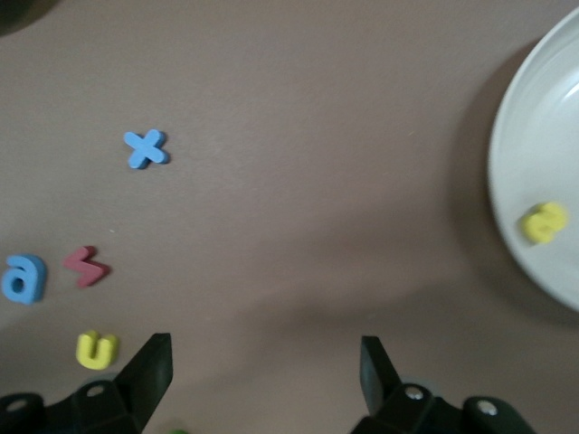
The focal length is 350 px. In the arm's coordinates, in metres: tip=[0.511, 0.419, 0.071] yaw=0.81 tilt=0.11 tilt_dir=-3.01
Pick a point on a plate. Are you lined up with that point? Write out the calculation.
Plate: pixel (534, 155)
Going straight down, the gripper lands at: (284, 299)
Error right in the image ≈ 0.159 m
Error up in the image ≈ 0.094 m
Image right, in the arm's axes = (cos(yaw), sin(yaw)) = (cos(0.81), sin(0.81)) = (0.689, 0.724)
Image up, in the arm's axes = (-sin(yaw), cos(yaw)) = (-0.724, 0.689)
Move = error right × image right + error up × image up = 0.159 × (0.689, 0.724) + 0.094 × (-0.724, 0.689) = (0.041, 0.180) m
Goal = tip + move = (0.511, 0.419) + (0.041, 0.180) = (0.552, 0.599) m
Length of the move = √(0.041² + 0.180²) = 0.185 m
Lined up (within 0.02 m)? 0.185 ≥ 0.02, so no
